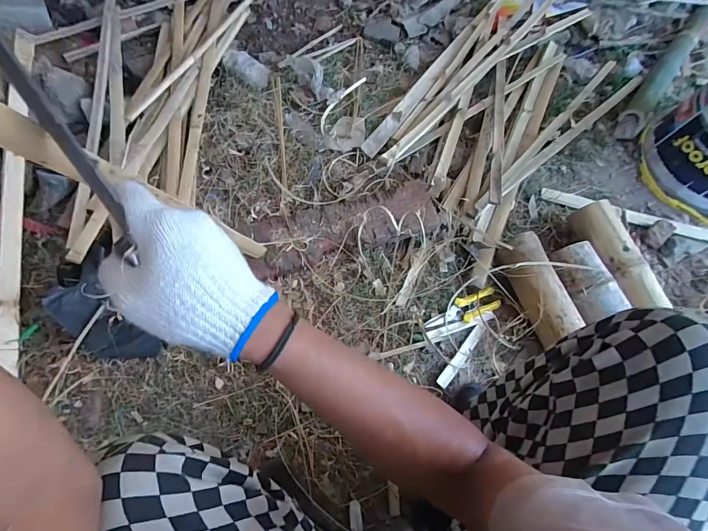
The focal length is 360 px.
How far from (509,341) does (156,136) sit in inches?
33.85

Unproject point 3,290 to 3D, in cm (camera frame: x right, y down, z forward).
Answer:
(-60.5, 4.3, 62.8)

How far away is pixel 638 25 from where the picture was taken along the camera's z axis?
1.10 m

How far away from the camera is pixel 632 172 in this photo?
3.012 feet

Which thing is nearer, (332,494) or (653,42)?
(332,494)

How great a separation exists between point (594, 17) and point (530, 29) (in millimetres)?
207

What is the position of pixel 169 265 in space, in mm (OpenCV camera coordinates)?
(-122, 0, 242)

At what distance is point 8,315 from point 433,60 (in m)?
1.09

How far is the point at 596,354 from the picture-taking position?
0.37 meters

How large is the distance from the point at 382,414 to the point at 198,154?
73.4 centimetres

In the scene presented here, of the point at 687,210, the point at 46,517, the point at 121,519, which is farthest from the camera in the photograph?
the point at 687,210

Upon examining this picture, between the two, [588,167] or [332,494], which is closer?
[332,494]

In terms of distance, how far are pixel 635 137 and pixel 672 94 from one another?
8.59 inches

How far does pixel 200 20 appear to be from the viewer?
3.172ft

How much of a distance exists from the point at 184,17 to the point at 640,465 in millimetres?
1259

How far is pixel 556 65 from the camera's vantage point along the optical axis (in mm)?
996

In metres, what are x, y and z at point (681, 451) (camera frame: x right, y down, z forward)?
(0.286, 0.163, 0.317)

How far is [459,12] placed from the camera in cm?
111.0

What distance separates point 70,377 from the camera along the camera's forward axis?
0.62 m

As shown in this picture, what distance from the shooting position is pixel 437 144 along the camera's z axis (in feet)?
2.98

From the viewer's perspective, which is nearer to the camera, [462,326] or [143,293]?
[143,293]

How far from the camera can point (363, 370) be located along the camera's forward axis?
0.967ft

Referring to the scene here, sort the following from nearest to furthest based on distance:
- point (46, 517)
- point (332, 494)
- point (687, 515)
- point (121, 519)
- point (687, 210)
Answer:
point (46, 517), point (121, 519), point (687, 515), point (332, 494), point (687, 210)
